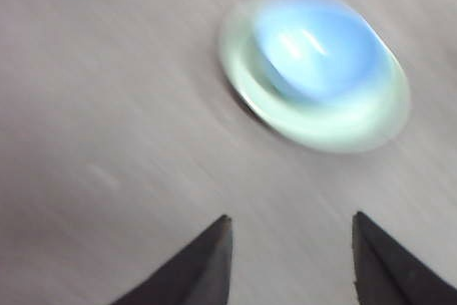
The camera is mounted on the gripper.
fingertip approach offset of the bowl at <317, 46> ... 0.417 metres.
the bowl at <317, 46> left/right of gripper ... Right.
